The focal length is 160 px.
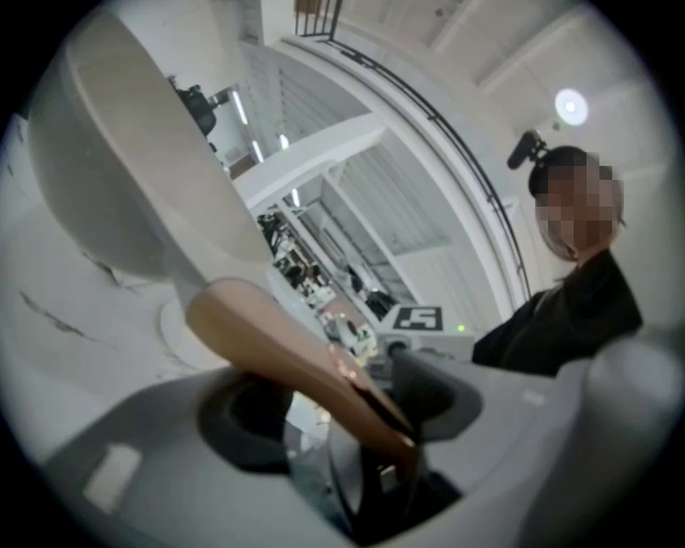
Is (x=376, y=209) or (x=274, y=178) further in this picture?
(x=376, y=209)

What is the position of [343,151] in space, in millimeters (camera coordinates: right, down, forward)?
(-4, -1028, 1151)

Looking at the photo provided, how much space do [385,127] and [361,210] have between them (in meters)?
2.020

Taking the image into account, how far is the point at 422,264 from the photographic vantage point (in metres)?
2.688

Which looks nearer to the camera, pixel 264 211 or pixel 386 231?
pixel 264 211

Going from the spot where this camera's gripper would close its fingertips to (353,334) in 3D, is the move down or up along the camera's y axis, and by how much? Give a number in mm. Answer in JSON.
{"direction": "down", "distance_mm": 492}

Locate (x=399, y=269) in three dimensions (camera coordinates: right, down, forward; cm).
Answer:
(45.4, -4.3, 125.9)

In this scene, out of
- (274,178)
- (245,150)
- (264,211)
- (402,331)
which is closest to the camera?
(402,331)

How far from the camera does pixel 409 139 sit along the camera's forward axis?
1.192 metres

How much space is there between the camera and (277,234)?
1493 mm

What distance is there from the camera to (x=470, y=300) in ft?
7.042

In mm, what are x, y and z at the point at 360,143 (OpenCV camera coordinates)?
(146, -1150, 1185)

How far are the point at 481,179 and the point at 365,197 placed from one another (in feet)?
6.242

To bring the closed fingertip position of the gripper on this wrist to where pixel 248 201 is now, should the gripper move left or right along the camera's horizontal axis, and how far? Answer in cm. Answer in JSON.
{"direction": "left", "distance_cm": 63.5}

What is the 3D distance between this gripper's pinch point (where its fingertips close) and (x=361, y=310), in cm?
109.7

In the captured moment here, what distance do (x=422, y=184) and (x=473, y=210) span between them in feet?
2.018

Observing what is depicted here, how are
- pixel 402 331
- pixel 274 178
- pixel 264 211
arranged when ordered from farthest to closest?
1. pixel 264 211
2. pixel 274 178
3. pixel 402 331

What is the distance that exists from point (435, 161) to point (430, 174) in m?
0.216

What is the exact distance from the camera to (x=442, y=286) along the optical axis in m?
2.595

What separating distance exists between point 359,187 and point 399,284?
2.079 m

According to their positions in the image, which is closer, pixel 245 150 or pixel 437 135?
pixel 437 135

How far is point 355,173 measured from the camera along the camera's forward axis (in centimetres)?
246.6

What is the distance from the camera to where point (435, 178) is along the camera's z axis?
1.237 meters

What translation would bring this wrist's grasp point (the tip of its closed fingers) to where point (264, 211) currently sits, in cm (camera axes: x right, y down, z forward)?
(-61.4, -54.1, 101.4)

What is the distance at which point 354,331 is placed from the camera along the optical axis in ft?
4.769

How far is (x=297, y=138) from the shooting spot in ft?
9.401

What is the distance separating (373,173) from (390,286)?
170.3 centimetres
